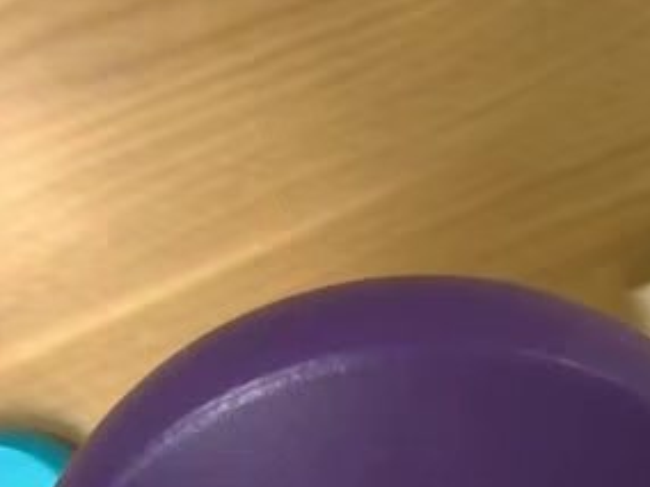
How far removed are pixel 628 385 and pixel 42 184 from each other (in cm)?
26.0

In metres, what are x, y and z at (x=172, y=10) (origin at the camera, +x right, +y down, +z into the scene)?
(-0.048, -0.075, 0.303)

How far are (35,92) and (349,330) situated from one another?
0.26 meters

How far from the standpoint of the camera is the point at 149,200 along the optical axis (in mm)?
298

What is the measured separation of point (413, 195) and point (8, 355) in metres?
0.14

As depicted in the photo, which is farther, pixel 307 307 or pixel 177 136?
pixel 177 136

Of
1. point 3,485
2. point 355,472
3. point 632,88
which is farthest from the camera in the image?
point 632,88

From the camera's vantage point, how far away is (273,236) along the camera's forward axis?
0.29 metres

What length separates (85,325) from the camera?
294 mm

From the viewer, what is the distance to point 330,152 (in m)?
0.30

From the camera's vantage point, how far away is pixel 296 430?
6.8cm

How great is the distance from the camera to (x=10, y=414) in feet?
0.96

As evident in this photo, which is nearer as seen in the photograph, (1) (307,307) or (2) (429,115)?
(1) (307,307)

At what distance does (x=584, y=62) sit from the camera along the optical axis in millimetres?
296

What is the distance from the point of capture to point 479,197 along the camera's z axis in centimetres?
29.3

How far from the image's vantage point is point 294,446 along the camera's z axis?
0.225 feet

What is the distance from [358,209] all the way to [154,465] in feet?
0.75

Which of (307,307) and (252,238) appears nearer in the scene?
(307,307)

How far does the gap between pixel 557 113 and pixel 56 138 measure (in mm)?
163

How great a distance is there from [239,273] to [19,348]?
2.93 inches

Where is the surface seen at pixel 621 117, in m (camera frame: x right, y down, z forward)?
(0.098, -0.042, 0.294)

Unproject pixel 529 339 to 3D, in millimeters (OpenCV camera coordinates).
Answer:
(16, 8, 69)

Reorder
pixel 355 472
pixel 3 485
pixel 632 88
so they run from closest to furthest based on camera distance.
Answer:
1. pixel 355 472
2. pixel 3 485
3. pixel 632 88
